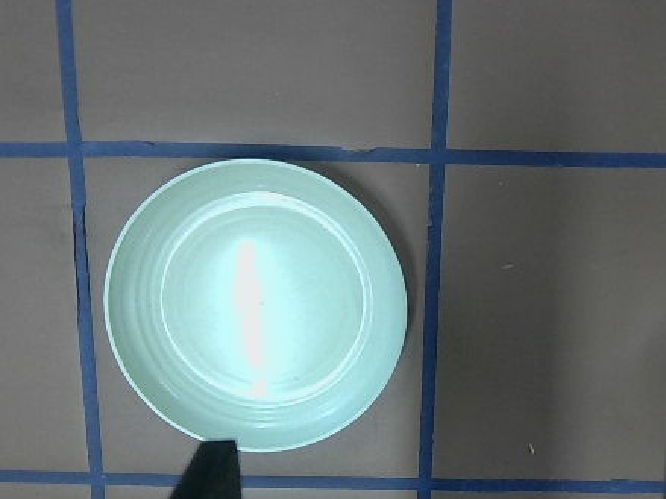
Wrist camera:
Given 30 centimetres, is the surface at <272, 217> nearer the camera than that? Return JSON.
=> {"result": false}
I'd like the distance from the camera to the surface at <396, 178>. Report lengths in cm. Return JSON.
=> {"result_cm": 47.5}
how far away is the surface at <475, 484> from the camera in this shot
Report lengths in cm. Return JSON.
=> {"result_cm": 49.1}
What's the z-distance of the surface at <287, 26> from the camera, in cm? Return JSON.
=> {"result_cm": 47.2}
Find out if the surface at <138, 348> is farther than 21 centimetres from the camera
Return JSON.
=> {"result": true}
